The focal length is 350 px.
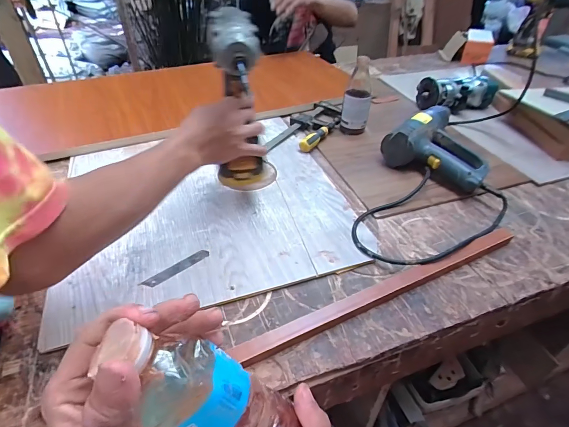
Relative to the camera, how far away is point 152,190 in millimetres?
405

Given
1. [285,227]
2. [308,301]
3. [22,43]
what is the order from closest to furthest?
1. [308,301]
2. [285,227]
3. [22,43]

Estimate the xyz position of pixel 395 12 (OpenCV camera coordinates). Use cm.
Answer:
(65.9, -119.3, 208.0)

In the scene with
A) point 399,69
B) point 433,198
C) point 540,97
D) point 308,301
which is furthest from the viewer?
point 399,69

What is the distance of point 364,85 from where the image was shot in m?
0.786

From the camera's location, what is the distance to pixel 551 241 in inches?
22.76

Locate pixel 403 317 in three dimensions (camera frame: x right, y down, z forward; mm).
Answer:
(160, 139, 471)

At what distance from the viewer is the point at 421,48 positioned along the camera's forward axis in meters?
2.277

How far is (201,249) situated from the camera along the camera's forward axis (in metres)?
0.546

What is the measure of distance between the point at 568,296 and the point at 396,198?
0.990 feet

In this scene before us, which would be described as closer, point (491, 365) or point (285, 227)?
point (285, 227)

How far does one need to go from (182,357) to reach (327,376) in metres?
0.278

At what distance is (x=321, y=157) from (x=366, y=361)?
45.1 centimetres

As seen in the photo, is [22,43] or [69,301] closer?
[69,301]

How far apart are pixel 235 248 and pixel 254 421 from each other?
1.111 feet

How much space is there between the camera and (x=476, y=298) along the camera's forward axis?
0.495 m

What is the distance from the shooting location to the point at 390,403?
0.815m

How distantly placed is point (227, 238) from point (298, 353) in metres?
0.216

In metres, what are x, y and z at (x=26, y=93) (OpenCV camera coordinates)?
(-0.696, -0.324, 0.946)

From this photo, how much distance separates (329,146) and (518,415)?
104.8 cm

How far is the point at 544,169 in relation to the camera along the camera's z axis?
78.7 centimetres

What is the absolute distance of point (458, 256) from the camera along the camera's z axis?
0.513m

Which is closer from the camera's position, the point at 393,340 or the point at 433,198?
the point at 393,340
